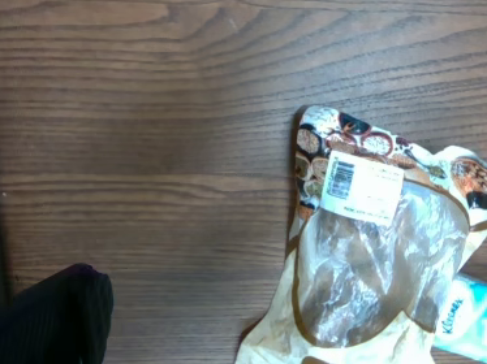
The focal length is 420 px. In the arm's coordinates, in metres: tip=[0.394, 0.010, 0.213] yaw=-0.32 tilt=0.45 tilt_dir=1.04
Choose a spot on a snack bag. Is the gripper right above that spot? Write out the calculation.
Snack bag: pixel (401, 206)
Going straight down, the gripper lands at: (275, 183)
Gap right in the picture ~ 0.080 m
Gap up in the picture ~ -0.009 m
Picture right, in the arm's axes = (cos(yaw), sin(yaw)) = (cos(-0.32), sin(-0.32)) = (0.949, -0.315)
Picture up, in the arm's axes = (-sin(yaw), cos(yaw)) = (0.315, 0.949)
Move = gap right * picture right + gap up * picture up = 0.080 * (0.949, -0.315) + (-0.009) * (0.315, 0.949) = (0.073, -0.034) m
Goal = tip + move = (0.394, 0.010) + (0.073, -0.034) = (0.467, -0.024) m
Distance to move = sqrt(0.073**2 + (-0.034)**2) = 0.081 m
Lined up (within 0.02 m)? 0.081 >= 0.02, so no
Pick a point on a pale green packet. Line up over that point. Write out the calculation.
Pale green packet: pixel (474, 330)
Going straight down, the gripper lands at: (275, 183)
Gap right in the picture ~ 0.144 m
Gap up in the picture ~ -0.104 m
Picture right, in the arm's axes = (cos(yaw), sin(yaw)) = (cos(-0.32), sin(-0.32)) = (0.949, -0.315)
Picture up, in the arm's axes = (-sin(yaw), cos(yaw)) = (0.315, 0.949)
Move = gap right * picture right + gap up * picture up = 0.144 * (0.949, -0.315) + (-0.104) * (0.315, 0.949) = (0.104, -0.144) m
Goal = tip + move = (0.394, 0.010) + (0.104, -0.144) = (0.498, -0.134) m
Distance to move = sqrt(0.104**2 + (-0.144)**2) = 0.178 m
Already lined up (within 0.02 m)? 0.178 >= 0.02, so no
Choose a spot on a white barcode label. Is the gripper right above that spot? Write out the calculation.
White barcode label: pixel (363, 181)
Going straight down, the gripper lands at: (275, 183)
Gap right in the picture ~ 0.055 m
Gap up in the picture ~ 0.007 m
Picture right, in the arm's axes = (cos(yaw), sin(yaw)) = (cos(-0.32), sin(-0.32)) = (0.949, -0.315)
Picture up, in the arm's axes = (-sin(yaw), cos(yaw)) = (0.315, 0.949)
Move = gap right * picture right + gap up * picture up = 0.055 * (0.949, -0.315) + 0.007 * (0.315, 0.949) = (0.054, -0.011) m
Goal = tip + move = (0.394, 0.010) + (0.054, -0.011) = (0.448, -0.001) m
Distance to move = sqrt(0.054**2 + (-0.011)**2) = 0.055 m
Lined up (within 0.02 m)? 0.055 >= 0.02, so no
